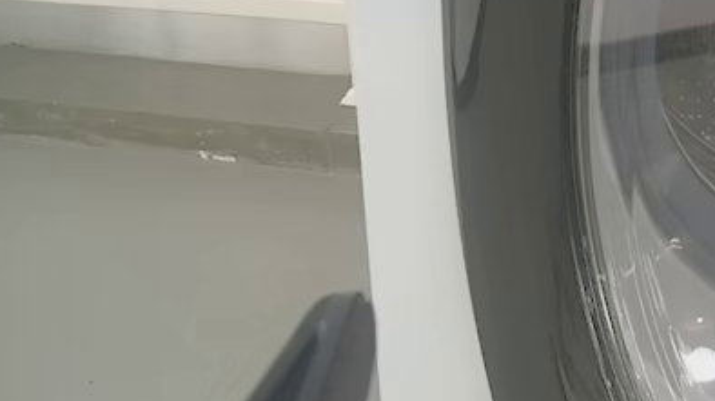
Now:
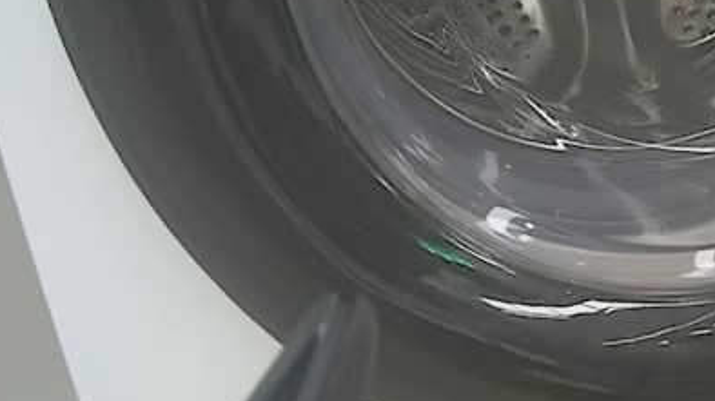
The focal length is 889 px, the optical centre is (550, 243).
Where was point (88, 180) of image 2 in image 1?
[430, 244]
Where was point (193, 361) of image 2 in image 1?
out of view
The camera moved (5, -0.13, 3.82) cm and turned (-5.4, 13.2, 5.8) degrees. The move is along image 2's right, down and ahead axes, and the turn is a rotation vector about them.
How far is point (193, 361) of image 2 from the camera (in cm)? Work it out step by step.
In image 1: out of view, so can't triangulate
Estimated depth ≈ 53.3 cm
